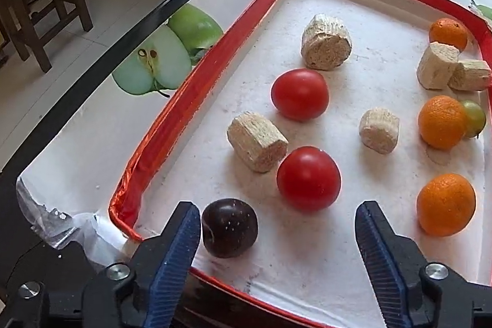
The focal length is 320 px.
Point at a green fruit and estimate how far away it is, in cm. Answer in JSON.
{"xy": [475, 114], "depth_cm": 19.9}
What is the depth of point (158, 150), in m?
0.159
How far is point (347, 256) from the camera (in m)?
0.156
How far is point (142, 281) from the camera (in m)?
0.071
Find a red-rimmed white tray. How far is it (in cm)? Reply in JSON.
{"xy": [303, 271], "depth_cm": 15.0}
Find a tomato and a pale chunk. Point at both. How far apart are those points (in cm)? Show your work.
Tomato: pixel (309, 174), depth: about 14.7 cm
Pale chunk: pixel (256, 140), depth: about 16.4 cm
Offset across the image: about 2.9 cm
Depth offset = 16.4 - 14.7 = 1.7 cm
Total distance = sqrt(offset across the image^2 + depth offset^2) = sqrt(2.9^2 + 1.7^2) = 3.4 cm
